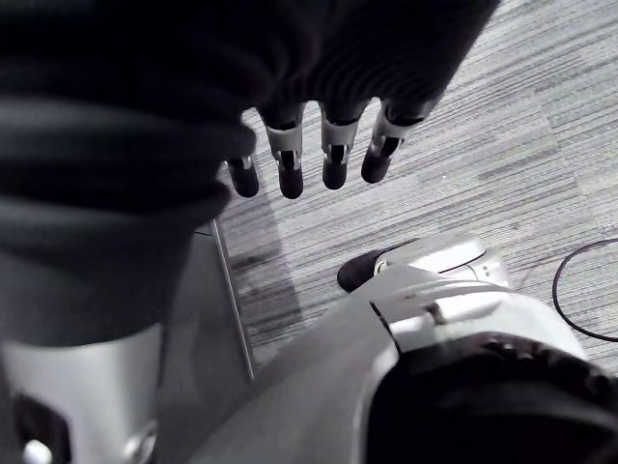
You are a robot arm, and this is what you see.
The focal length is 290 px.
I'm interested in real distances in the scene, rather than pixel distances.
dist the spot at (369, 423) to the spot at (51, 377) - 10 cm.
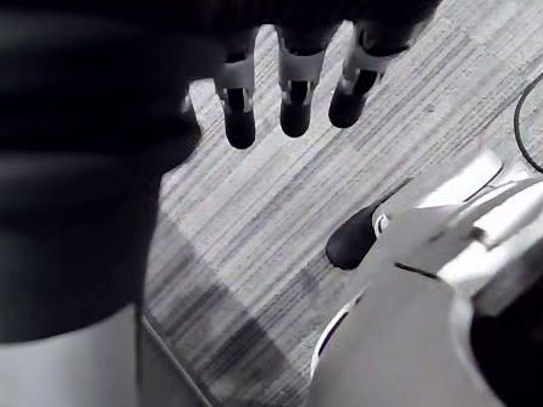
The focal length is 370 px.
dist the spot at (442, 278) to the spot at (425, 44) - 59 cm.
